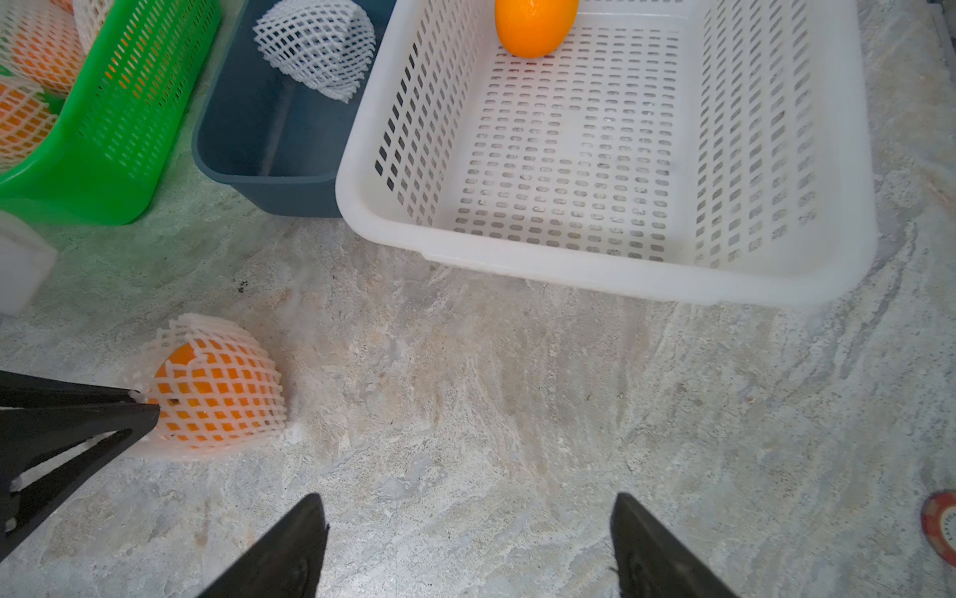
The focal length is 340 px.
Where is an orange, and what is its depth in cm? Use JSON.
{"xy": [536, 23], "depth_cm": 29.8}
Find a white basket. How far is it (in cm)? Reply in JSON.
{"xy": [662, 154], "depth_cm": 28.6}
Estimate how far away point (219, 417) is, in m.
0.223
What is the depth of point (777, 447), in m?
0.221
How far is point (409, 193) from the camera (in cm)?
24.6
